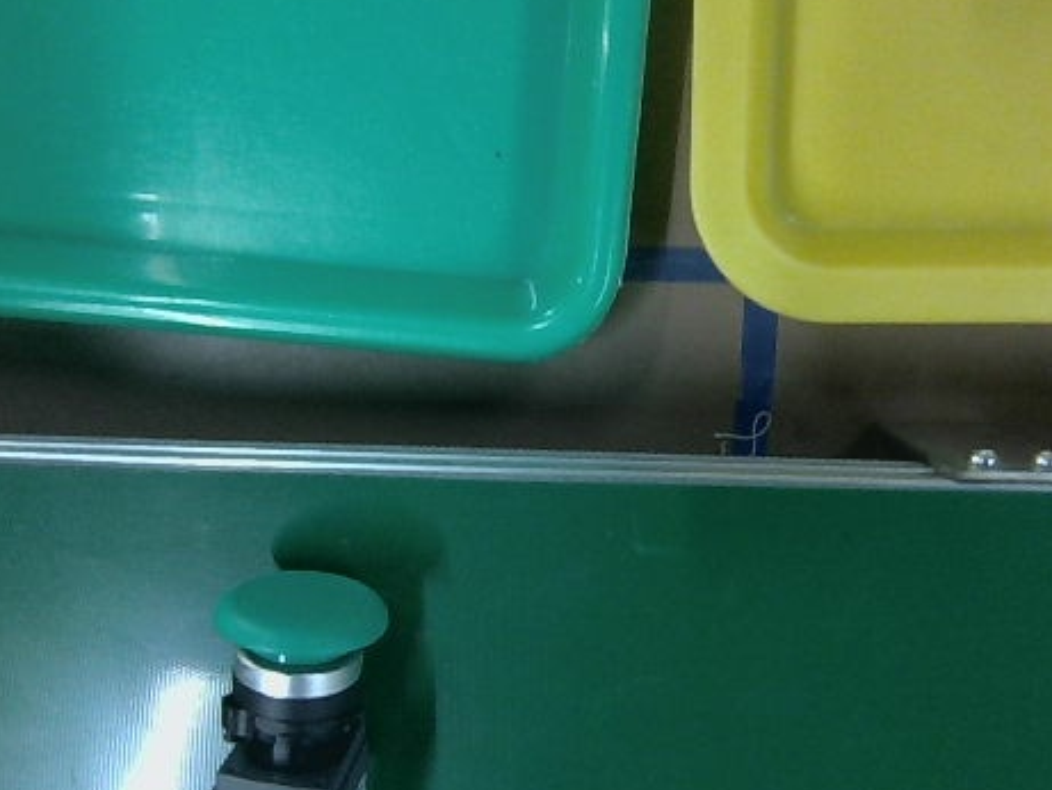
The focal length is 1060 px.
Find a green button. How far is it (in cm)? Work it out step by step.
Location: (297, 617)
Endpoints: (215, 618), (386, 618)
Apparent span = 386 - 215 = 171 px
Real span ≈ 3.8 cm
Depth = focal length * real span / apparent span = 1060 * 3.8 / 171 = 23.6 cm
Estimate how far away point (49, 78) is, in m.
0.30
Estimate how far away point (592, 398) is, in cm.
31.1
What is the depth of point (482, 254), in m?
0.30
